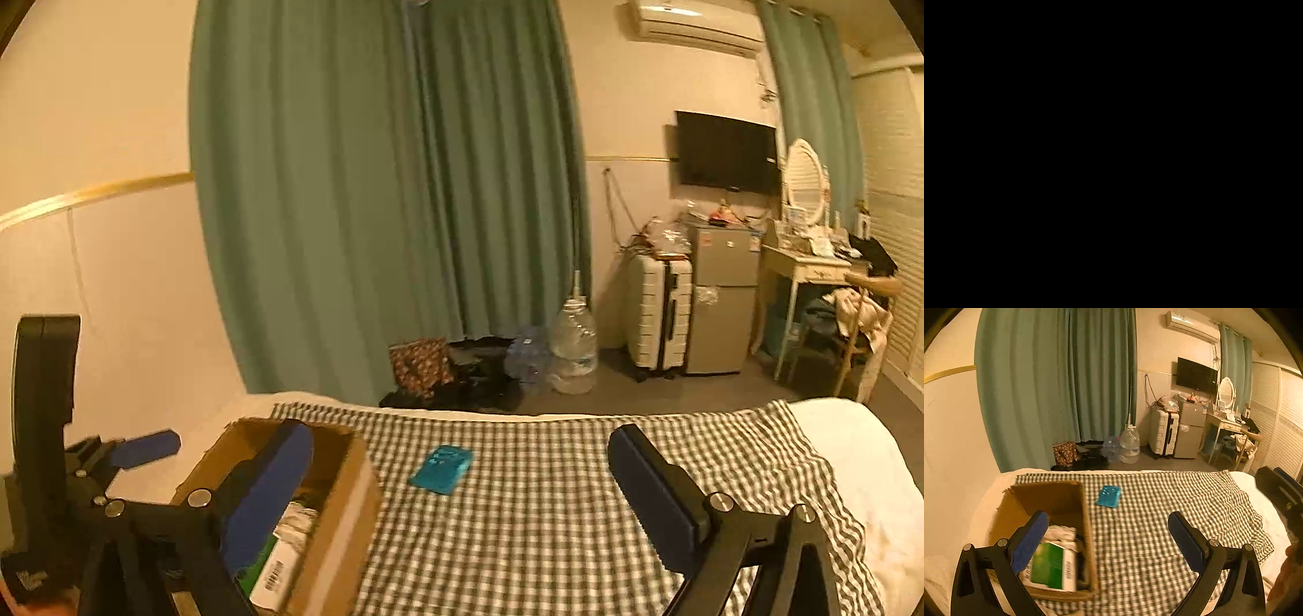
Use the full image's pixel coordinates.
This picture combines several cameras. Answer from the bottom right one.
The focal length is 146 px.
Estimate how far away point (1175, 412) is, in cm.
150.1
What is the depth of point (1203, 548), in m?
0.059
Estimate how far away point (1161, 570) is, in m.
0.295
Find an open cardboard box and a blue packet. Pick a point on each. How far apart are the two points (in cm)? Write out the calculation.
Open cardboard box: at (1057, 497), depth ~ 38.8 cm
Blue packet: at (1109, 496), depth ~ 50.4 cm
Difference across the image ~ 15.0 cm
Depth difference = 50.4 - 38.8 = 11.6 cm
Straight-line distance = sqrt(difference across the image**2 + depth difference**2) = sqrt(15.0**2 + 11.6**2) = 19.0 cm
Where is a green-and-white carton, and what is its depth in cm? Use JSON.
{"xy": [1053, 566], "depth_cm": 19.3}
